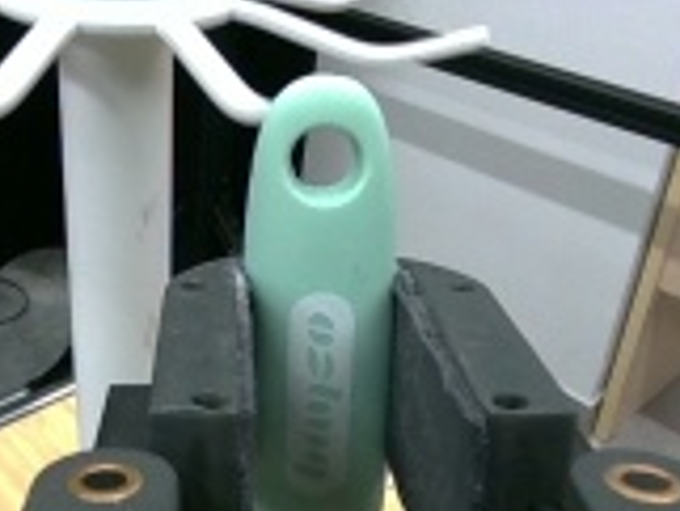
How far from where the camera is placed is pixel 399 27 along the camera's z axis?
1.287m

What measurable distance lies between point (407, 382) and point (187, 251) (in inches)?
63.25

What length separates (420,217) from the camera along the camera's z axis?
1.712 m

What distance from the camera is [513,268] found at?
1622 mm

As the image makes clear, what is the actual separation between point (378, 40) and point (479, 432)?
1271 mm

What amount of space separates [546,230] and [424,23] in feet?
1.318

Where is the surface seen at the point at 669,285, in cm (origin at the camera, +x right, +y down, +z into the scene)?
(50.7, 4.7, 149.4)

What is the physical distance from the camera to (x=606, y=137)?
1443 millimetres

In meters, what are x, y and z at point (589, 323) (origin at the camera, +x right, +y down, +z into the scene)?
(0.404, 0.113, 1.562)

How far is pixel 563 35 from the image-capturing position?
56.29 inches

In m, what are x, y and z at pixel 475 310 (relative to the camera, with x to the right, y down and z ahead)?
(0.013, 0.006, 0.094)

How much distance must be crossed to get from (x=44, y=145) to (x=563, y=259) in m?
0.959

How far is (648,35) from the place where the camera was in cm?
135.4

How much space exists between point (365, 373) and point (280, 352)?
1.0cm

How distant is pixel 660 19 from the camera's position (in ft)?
4.385

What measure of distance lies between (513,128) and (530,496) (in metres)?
1.497

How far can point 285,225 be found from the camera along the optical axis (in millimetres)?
97

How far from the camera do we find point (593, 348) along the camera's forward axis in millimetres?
1575
